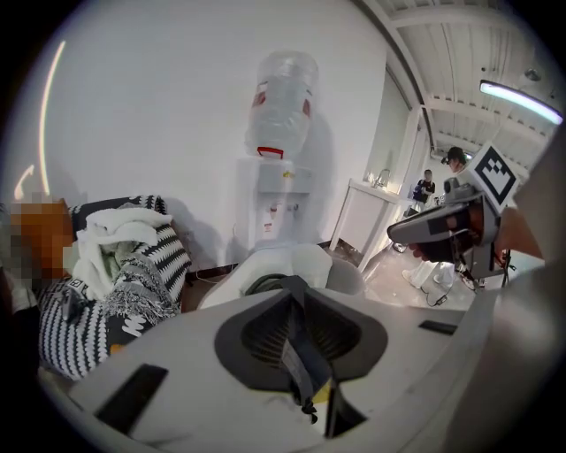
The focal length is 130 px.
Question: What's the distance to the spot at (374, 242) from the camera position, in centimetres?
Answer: 104.9 centimetres

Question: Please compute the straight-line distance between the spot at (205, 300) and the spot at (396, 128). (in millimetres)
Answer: 2794 millimetres

